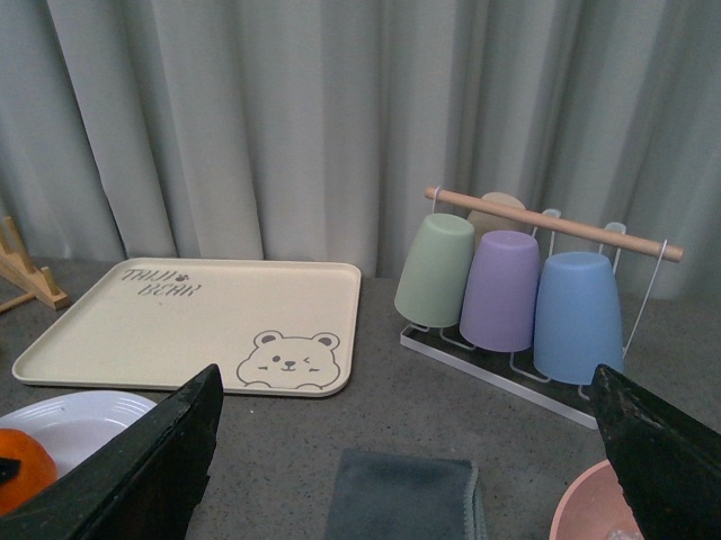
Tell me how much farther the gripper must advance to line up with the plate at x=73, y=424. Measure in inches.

About 8.4 inches

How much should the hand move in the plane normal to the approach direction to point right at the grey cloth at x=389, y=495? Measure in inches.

0.6 inches to the right and 10.6 inches down

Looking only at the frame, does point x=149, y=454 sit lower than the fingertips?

Yes

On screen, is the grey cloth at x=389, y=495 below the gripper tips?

Yes

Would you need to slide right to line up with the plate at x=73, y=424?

No

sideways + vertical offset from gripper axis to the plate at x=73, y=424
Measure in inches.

11.0 inches to the left and 10.3 inches down

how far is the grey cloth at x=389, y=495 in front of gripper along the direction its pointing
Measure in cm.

About 15.1 centimeters

